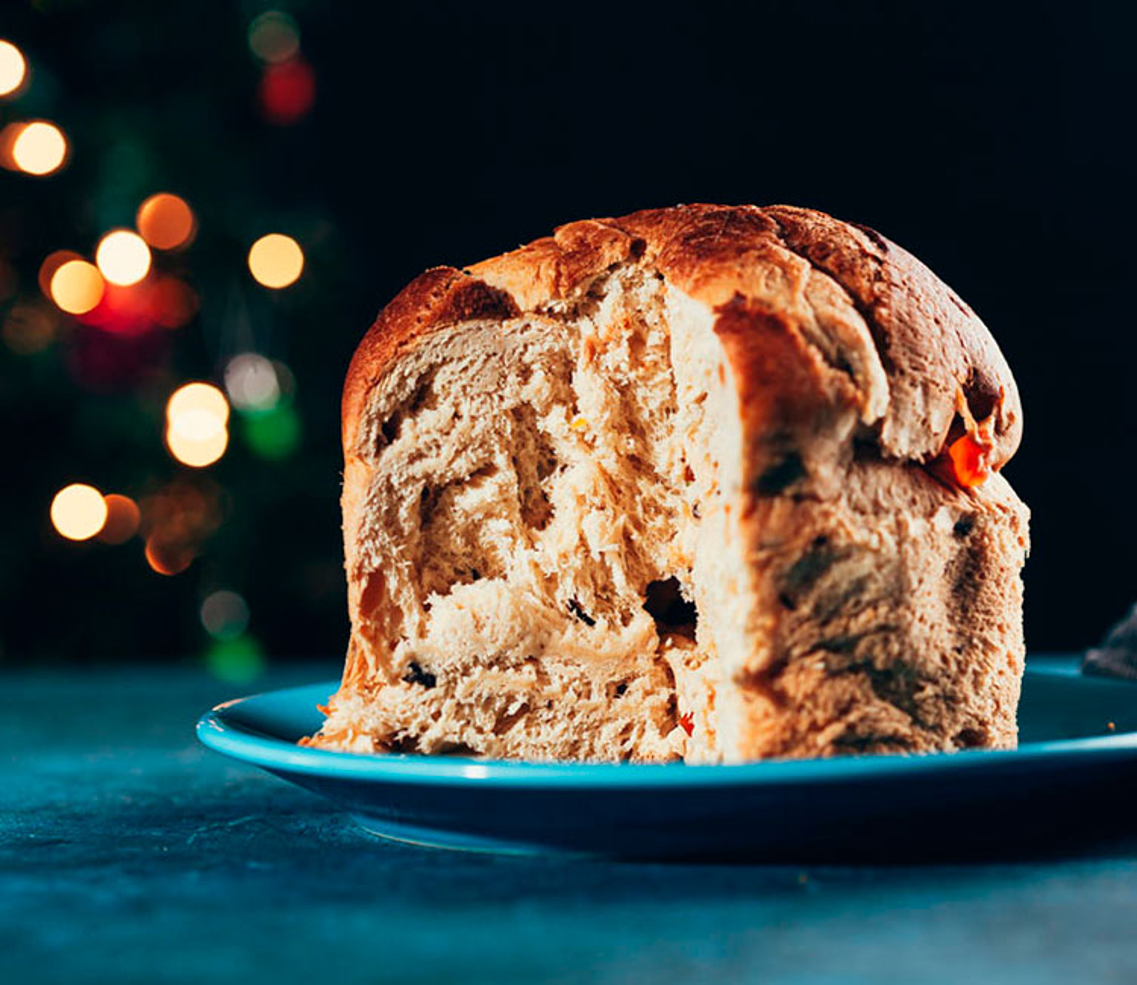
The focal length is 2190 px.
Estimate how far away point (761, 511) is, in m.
0.499
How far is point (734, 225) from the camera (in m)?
0.533
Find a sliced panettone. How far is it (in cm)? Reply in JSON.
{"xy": [679, 502], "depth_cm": 56.0}
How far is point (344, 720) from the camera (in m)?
0.563
